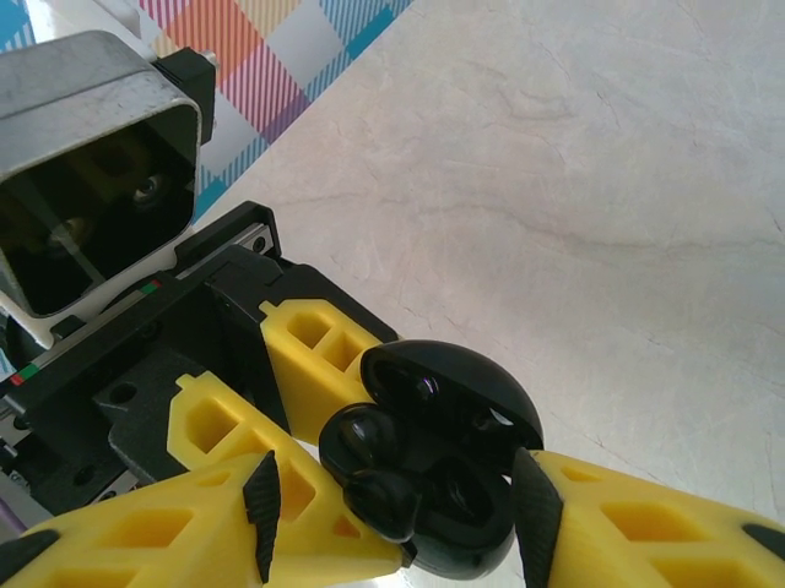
To grasp the lid at 455,382, the jaws have to slide right.
The fingertips would draw even with the lid at 455,382 after a forward move of 2 centimetres.
To face the case at 460,544 head-on, the hand should translate 1 centimetre right and 2 centimetres down.
The distance between the lens and the case at 460,544 is 10 centimetres.
